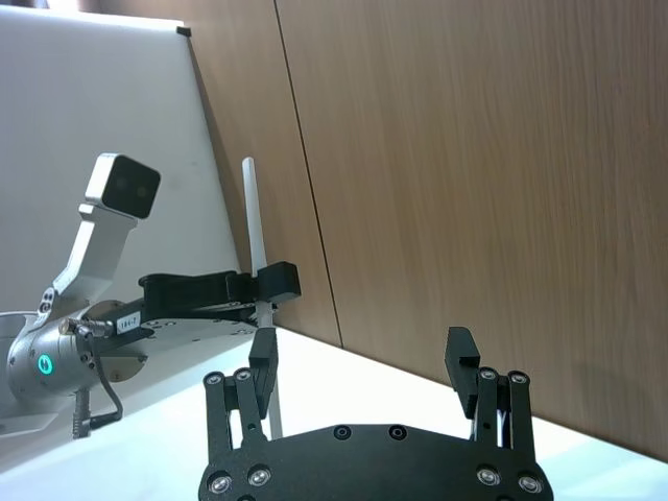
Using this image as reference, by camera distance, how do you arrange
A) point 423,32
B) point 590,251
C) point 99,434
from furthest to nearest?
1. point 99,434
2. point 423,32
3. point 590,251

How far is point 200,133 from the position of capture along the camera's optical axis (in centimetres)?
89.1

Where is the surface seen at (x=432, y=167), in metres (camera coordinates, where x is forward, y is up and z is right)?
(0.478, 0.097, 0.112)

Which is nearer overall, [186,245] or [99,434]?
[99,434]

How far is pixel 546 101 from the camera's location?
0.361 meters

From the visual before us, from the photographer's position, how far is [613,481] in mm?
357

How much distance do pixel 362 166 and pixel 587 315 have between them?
32.4cm

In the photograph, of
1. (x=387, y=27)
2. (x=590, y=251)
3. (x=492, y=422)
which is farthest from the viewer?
(x=387, y=27)

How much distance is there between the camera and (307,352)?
0.748 metres

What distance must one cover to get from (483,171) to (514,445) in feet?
1.149

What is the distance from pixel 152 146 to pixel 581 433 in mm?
844

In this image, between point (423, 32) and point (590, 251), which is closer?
point (590, 251)

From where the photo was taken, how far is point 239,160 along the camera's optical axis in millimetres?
837

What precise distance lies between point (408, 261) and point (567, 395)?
0.775ft

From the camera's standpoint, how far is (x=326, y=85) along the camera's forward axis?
0.578 m

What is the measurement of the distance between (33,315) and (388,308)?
432 millimetres

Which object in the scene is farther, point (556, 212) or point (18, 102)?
point (18, 102)

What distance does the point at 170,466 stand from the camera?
504 millimetres

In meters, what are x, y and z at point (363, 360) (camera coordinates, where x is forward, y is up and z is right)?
(0.676, -0.182, 0.046)

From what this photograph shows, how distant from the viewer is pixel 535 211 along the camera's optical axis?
397 mm

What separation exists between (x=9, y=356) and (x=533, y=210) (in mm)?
454

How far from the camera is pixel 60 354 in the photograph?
10.41 inches

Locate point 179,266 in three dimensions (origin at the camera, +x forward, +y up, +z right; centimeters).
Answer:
(88.2, -3.5, -33.8)
